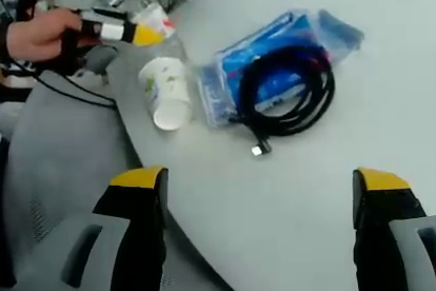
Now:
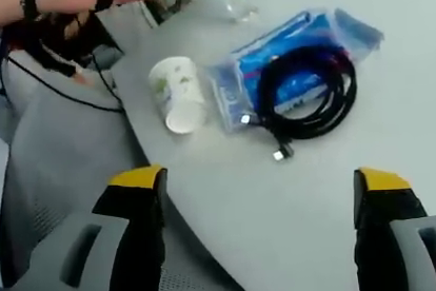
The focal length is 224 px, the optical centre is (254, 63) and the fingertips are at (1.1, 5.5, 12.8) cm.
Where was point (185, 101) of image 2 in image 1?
[171, 99]
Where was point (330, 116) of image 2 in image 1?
[307, 113]
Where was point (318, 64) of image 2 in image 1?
[298, 64]
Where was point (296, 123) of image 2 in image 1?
[275, 121]
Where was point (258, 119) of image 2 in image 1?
[238, 116]
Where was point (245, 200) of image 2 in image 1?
[227, 194]
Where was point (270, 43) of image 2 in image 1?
[253, 44]
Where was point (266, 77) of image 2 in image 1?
[248, 77]
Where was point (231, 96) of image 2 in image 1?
[214, 94]
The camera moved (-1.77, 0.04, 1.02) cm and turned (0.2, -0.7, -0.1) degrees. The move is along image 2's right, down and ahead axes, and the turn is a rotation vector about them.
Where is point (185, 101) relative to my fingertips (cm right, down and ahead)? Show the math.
Same point in image 1: (171, 99)
Lens distortion: too large to triangulate
Estimated depth ~ 23.6 cm
Right of the camera ~ -7.6 cm
Down from the camera ~ 4.1 cm
From the fingertips = (right, down, depth) - fingertips = (-7.6, 4.1, 23.6) - (1.1, 5.5, 12.8) = (-8.7, -1.4, 10.8) cm
Between the fingers? no
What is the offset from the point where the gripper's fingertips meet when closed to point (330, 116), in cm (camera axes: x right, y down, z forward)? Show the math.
Same point in image 1: (307, 113)
Lens distortion: too large to triangulate
Estimated depth ~ 19.8 cm
Right of the camera ~ 7.1 cm
Down from the camera ~ 4.9 cm
From the fingertips = (right, down, depth) - fingertips = (7.1, 4.9, 19.8) - (1.1, 5.5, 12.8) = (6.0, -0.6, 7.0) cm
Between the fingers? no
